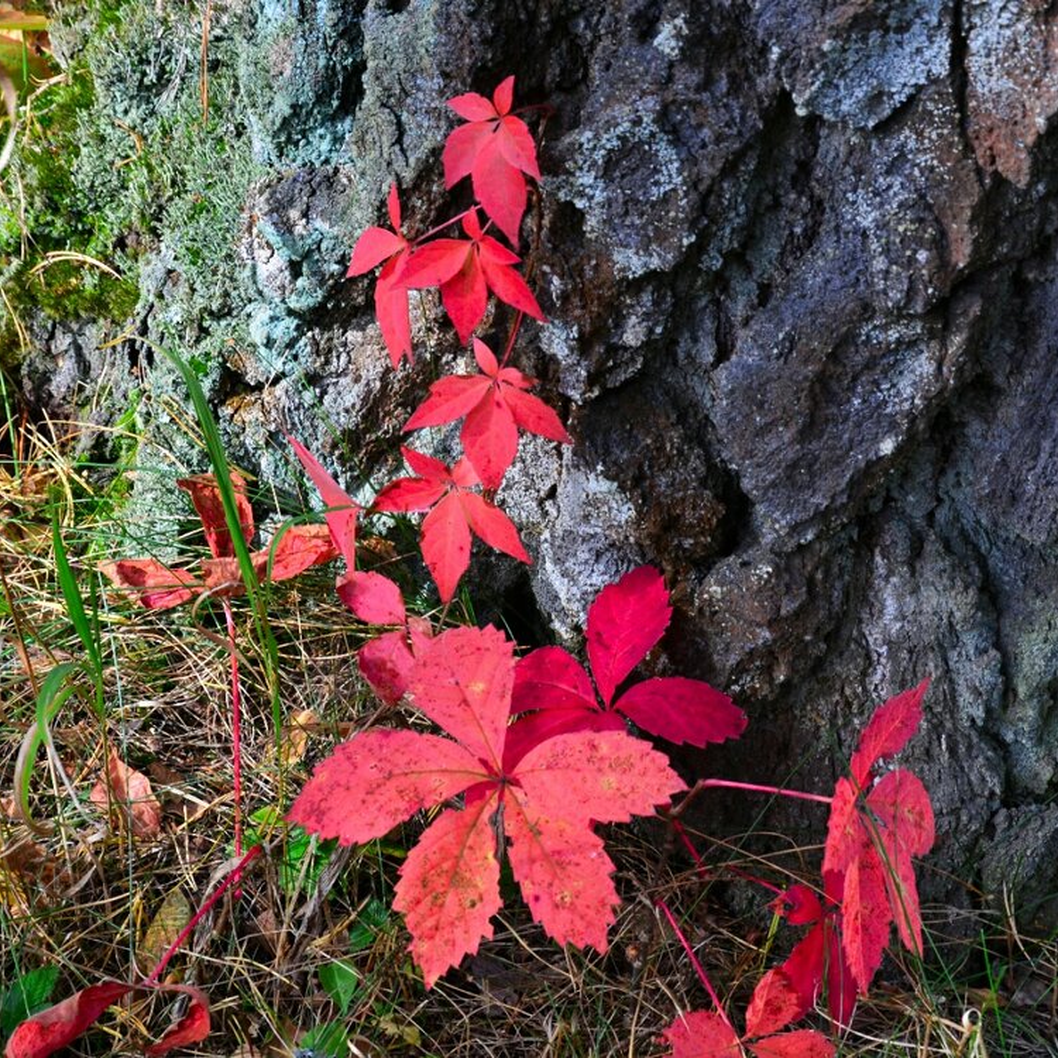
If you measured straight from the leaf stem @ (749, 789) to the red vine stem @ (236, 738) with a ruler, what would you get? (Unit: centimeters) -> 19.9cm.
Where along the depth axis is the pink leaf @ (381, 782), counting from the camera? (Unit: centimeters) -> 52.7cm.
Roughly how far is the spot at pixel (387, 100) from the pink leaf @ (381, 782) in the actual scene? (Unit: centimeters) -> 26.0cm.
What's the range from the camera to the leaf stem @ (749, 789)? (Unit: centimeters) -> 62.5cm.
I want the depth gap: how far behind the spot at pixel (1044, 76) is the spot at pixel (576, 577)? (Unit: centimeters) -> 12.3cm.
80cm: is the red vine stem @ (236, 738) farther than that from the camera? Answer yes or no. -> No.
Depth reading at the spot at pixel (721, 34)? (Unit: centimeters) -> 55.7cm.
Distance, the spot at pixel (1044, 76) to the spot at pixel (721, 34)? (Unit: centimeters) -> 11.2cm.
